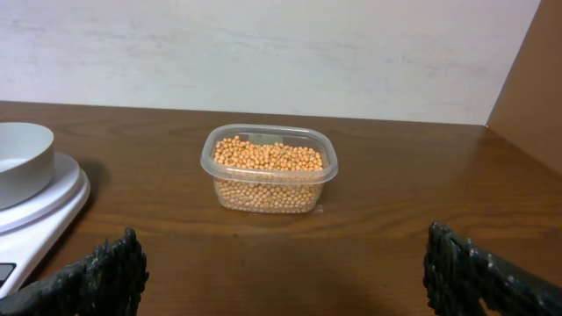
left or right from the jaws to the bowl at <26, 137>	left
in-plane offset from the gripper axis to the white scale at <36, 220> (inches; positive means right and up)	[-9.5, -4.0]
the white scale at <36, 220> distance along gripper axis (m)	0.154
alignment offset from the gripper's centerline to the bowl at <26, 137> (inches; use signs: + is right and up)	[-11.3, -1.7]
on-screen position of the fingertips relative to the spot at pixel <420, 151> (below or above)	below
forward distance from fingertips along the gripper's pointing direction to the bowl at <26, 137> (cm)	22.7
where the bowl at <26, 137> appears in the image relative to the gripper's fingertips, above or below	above
